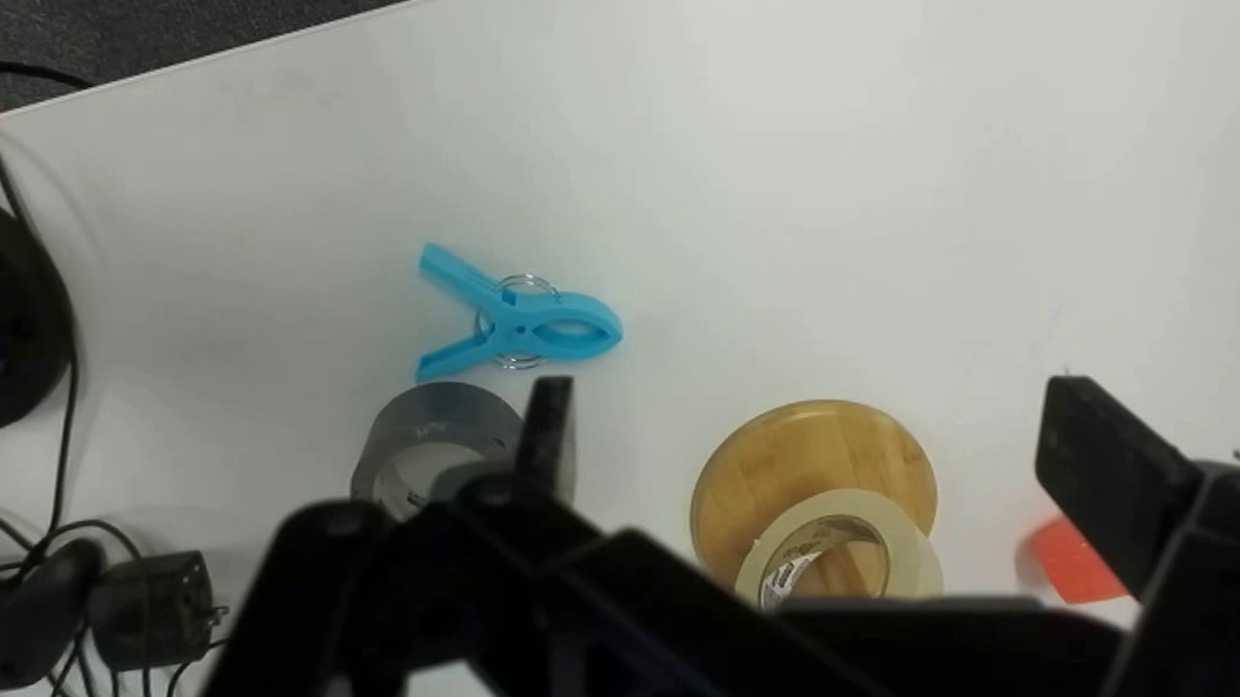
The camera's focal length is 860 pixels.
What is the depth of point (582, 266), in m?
0.511
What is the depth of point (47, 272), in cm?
47.8
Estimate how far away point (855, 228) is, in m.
0.517
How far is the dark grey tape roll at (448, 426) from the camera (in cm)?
49.4
